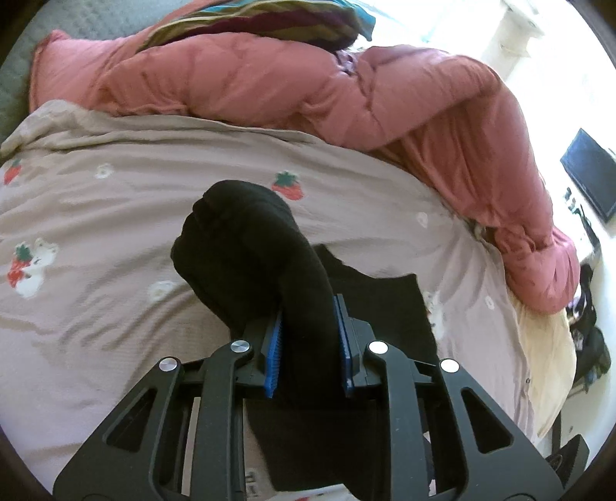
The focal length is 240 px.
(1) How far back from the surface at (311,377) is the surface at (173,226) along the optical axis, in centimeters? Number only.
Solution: 16.9
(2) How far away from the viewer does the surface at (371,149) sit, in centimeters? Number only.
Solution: 46.0
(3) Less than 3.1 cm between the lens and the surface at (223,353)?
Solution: no
